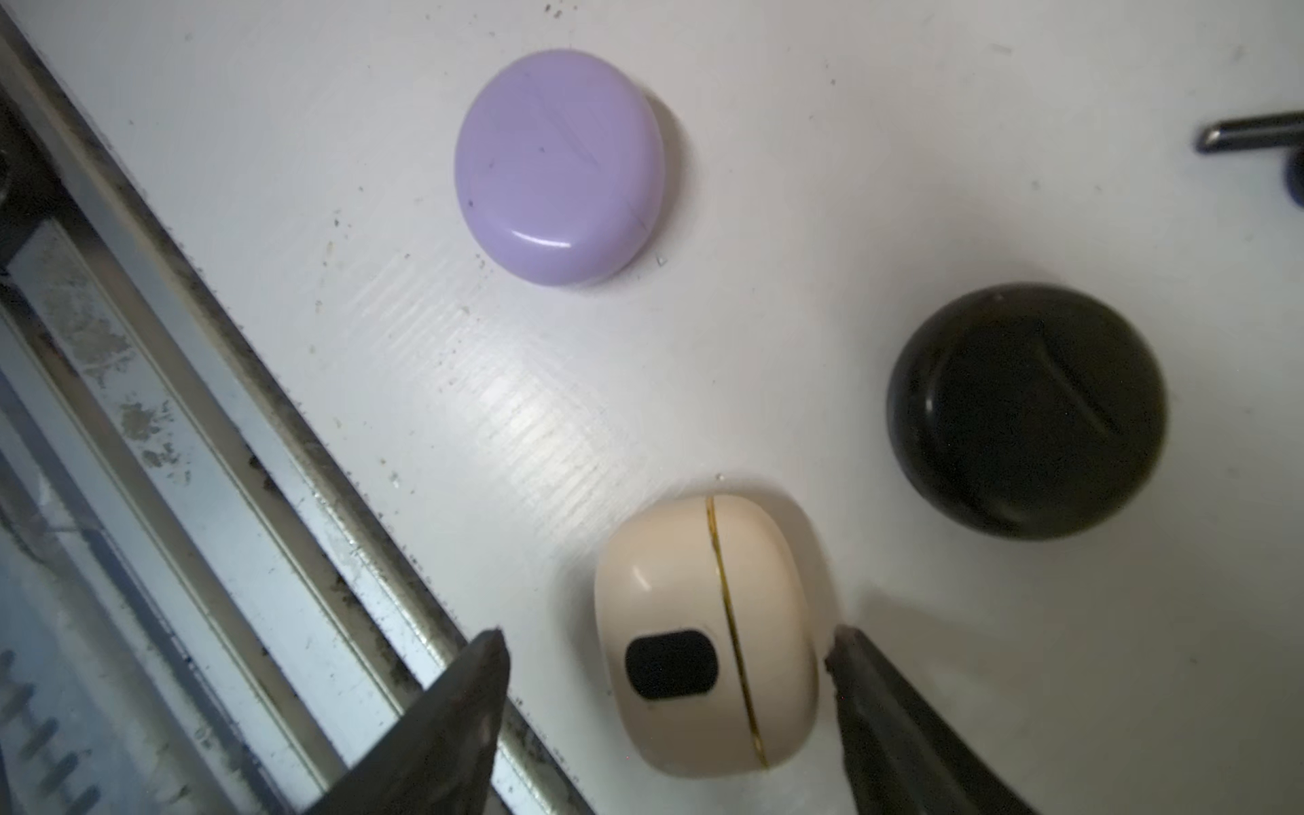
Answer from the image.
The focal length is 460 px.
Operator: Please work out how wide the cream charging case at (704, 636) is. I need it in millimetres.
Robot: 43
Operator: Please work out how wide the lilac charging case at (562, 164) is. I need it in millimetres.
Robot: 47
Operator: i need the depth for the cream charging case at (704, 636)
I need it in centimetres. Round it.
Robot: 9
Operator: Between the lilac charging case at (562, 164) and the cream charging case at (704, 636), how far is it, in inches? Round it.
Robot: 4
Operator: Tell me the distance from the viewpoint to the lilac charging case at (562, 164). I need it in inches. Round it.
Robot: 4
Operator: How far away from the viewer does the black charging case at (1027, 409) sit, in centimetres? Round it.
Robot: 9
